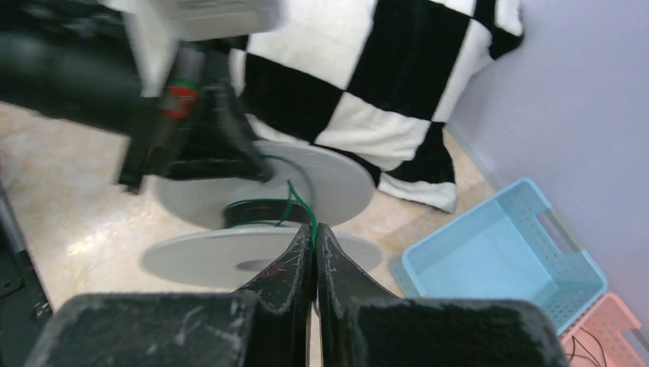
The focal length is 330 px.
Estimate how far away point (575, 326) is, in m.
0.475
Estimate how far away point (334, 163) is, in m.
0.255
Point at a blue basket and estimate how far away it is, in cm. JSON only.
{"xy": [492, 258], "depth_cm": 58.0}
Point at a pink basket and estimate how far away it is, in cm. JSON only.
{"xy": [593, 340], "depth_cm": 56.0}
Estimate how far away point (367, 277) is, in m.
0.087
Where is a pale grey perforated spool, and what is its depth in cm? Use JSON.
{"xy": [197, 199], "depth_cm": 28.3}
